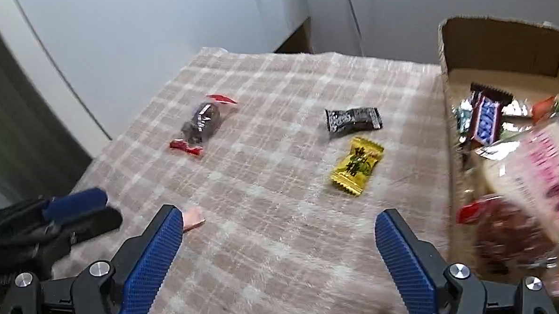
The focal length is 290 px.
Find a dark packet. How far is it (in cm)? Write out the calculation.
Position in the image: (357, 119)
Edge pixels: (327, 123), (380, 116)
Span in pixels = sqrt((380 - 327)^2 + (123 - 116)^2) = 53 px
Actual span: about 5.0 cm
Depth = focal length * actual span / span in pixels = 290 * 5.0 / 53 = 27.4 cm
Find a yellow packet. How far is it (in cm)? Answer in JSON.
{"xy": [351, 173], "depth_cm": 21.8}
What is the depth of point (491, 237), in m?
0.097
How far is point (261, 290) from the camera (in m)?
0.175
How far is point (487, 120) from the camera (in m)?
0.180
